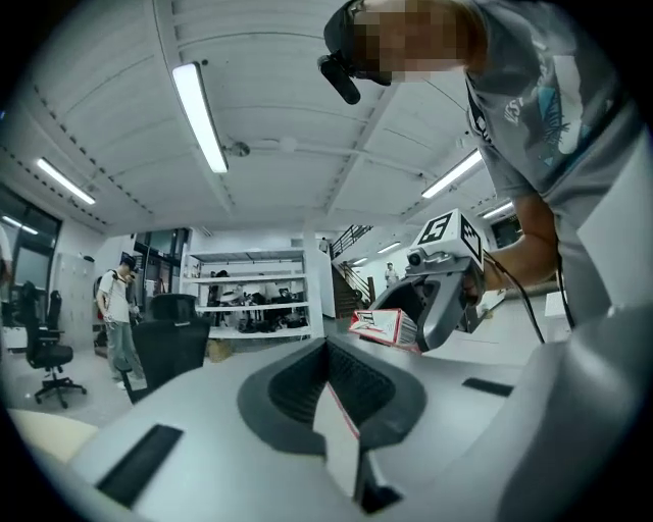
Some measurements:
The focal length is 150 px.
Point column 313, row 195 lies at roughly 271.9 cm from the camera.
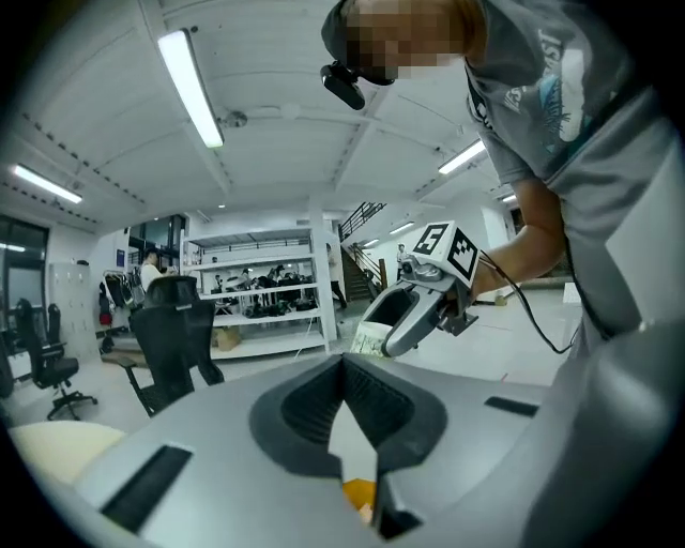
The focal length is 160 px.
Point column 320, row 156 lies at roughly 236.3 cm from the camera.
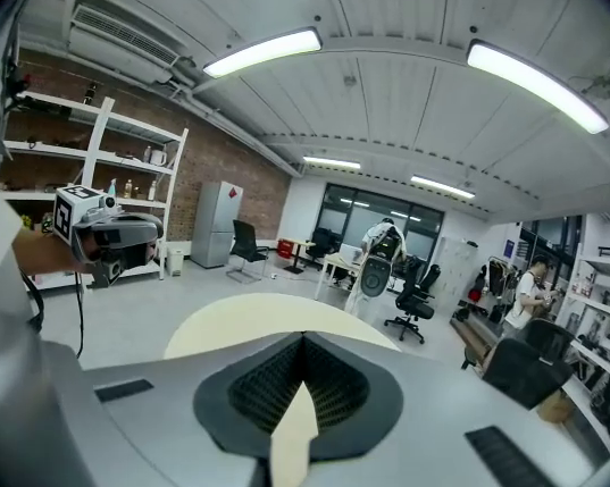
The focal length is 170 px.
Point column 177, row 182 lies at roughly 236.4 cm from the camera.
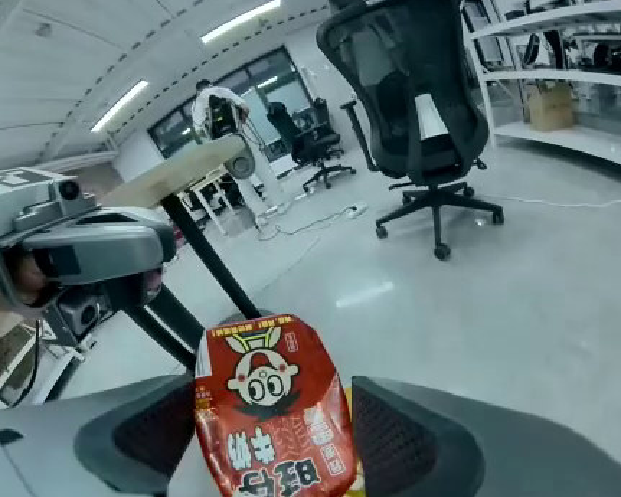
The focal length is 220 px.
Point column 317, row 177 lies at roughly 281.8 cm from the camera.
